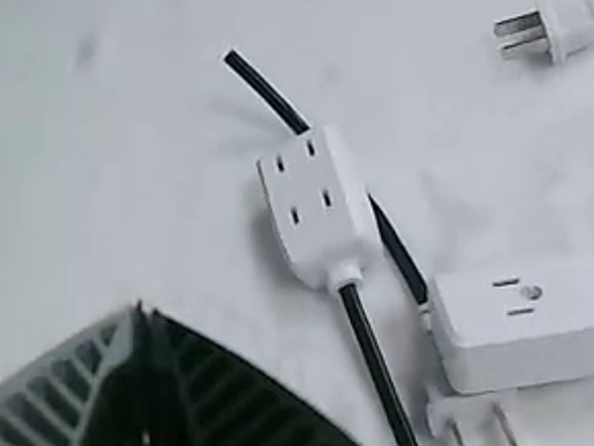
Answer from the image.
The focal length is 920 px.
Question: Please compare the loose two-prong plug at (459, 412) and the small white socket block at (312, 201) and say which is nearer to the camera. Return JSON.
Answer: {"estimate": "loose two-prong plug"}

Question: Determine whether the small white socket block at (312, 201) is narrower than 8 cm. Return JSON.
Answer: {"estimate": true}

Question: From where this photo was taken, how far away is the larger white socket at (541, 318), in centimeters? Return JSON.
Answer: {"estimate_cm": 23.9}

